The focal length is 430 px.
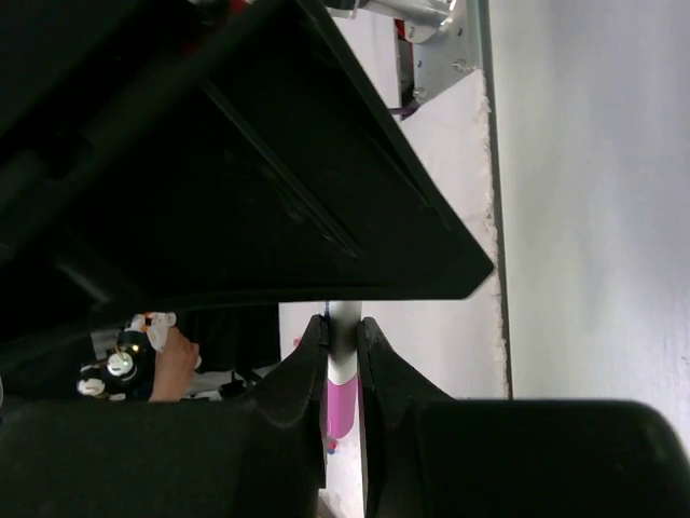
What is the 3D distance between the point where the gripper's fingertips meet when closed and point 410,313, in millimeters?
323

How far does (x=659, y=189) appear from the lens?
241mm

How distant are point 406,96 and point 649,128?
0.264 m

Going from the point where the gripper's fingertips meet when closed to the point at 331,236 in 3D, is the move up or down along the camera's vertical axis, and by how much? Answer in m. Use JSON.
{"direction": "up", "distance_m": 0.028}

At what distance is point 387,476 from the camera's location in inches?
2.37

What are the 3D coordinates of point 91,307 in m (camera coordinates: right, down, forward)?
(-0.047, 0.008, 0.076)

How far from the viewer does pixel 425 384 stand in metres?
0.088

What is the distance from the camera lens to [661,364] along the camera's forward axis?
0.795ft

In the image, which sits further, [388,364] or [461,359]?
[461,359]

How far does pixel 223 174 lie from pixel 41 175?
0.098 feet

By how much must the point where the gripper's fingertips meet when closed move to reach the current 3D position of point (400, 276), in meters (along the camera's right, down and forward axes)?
(0.014, -0.019, -0.049)

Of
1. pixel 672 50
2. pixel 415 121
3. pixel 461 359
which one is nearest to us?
pixel 672 50

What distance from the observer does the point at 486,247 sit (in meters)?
0.358

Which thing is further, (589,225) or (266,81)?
(589,225)

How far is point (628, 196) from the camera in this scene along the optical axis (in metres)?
0.256

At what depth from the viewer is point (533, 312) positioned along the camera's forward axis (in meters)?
0.322

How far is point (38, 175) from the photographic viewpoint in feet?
0.215

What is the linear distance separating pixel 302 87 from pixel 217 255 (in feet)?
0.124

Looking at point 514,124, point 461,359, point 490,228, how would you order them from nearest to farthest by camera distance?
point 514,124 → point 490,228 → point 461,359

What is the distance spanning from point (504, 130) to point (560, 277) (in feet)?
0.420

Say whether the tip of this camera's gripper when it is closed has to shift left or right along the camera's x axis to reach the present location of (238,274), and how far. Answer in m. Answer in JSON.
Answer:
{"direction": "left", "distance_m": 0.021}

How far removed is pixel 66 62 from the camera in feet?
0.220

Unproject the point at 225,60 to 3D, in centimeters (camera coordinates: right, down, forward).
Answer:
(-2.3, -3.6, 7.5)

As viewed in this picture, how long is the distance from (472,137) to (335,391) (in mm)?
289

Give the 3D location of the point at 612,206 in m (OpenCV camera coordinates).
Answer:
(0.164, -0.036, 0.265)

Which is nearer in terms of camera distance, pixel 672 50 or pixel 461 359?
pixel 672 50

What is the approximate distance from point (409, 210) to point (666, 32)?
0.803ft
